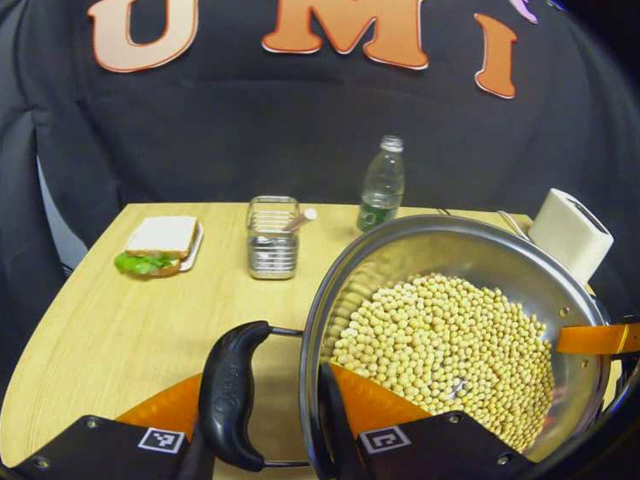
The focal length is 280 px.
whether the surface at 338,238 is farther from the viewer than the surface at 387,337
Yep

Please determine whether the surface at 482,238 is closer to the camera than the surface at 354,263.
Nope

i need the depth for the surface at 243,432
2.8 in

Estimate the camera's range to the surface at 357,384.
4.2 in

